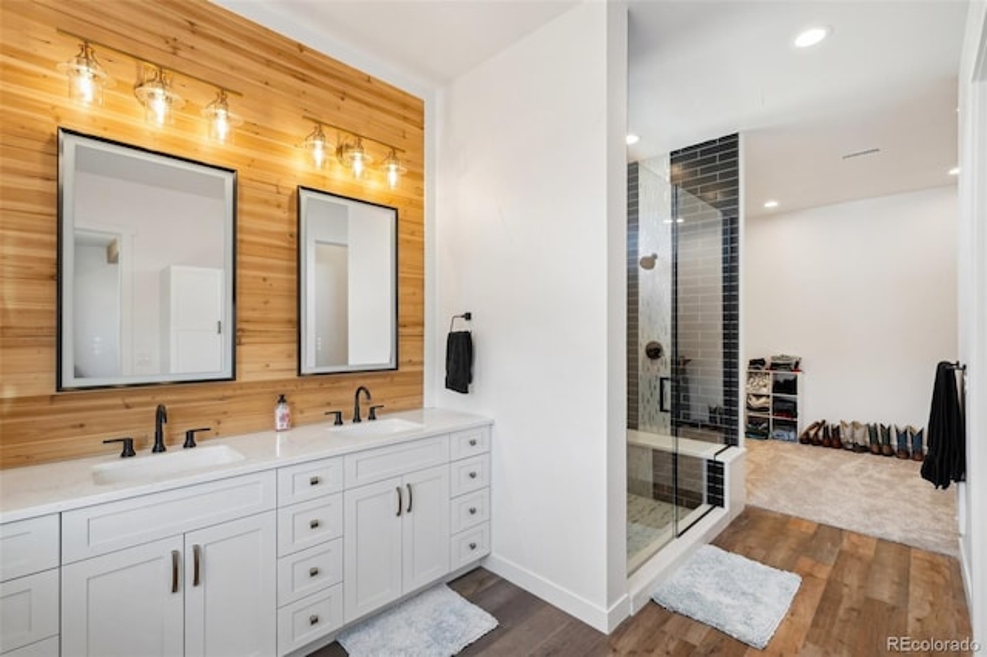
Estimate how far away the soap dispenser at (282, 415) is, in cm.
231.1
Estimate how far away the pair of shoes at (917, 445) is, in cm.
491.0
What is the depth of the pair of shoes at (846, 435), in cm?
541.4
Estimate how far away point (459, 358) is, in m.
2.746
